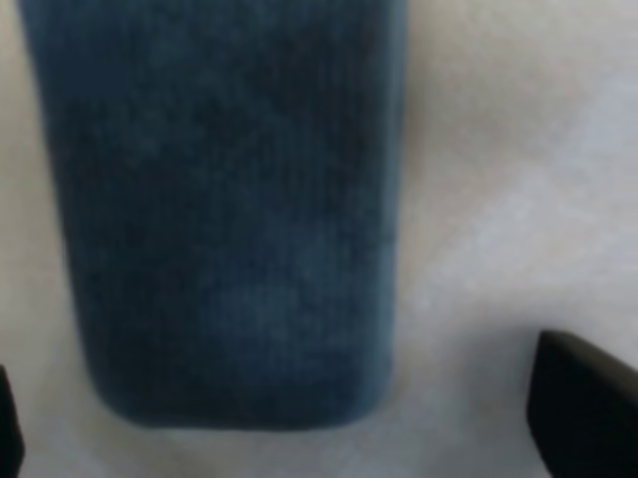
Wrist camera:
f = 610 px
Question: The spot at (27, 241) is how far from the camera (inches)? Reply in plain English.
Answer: Seen from the camera, the spot at (27, 241) lies at a depth of 4.9 in.

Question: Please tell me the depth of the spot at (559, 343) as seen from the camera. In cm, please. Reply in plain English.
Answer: The distance between the lens and the spot at (559, 343) is 11.0 cm.

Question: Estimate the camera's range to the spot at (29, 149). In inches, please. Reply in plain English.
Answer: The camera is separated from the spot at (29, 149) by 4.6 in.

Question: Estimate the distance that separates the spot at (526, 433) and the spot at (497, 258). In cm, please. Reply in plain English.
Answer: The distance from the spot at (526, 433) to the spot at (497, 258) is 4.0 cm.

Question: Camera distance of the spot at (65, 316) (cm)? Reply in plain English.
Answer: From where the picture was taken, the spot at (65, 316) is about 13.1 cm away.

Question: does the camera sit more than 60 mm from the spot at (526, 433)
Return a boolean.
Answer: True

